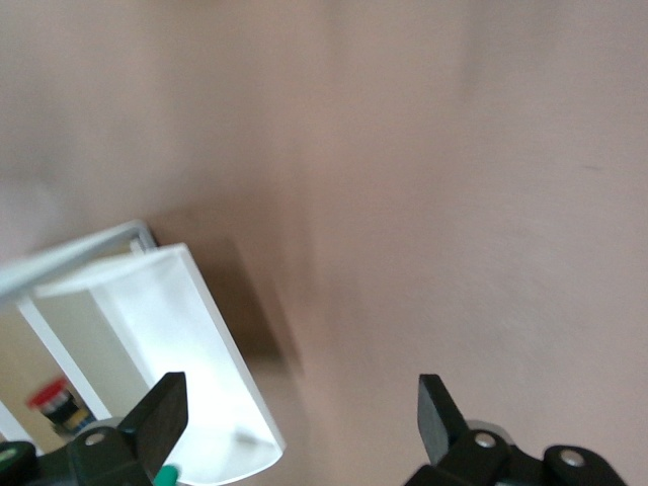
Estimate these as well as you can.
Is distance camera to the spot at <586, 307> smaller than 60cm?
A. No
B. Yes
B. Yes
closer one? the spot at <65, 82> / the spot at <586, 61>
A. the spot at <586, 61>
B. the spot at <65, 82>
A. the spot at <586, 61>
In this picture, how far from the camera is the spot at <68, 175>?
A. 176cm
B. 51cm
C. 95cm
B. 51cm
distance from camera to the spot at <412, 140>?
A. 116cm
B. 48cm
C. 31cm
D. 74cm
C. 31cm
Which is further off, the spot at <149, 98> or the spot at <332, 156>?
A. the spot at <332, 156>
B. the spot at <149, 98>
B. the spot at <149, 98>
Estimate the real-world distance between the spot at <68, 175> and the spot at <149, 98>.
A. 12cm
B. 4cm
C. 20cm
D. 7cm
C. 20cm
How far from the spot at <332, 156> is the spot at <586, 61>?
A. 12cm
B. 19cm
B. 19cm
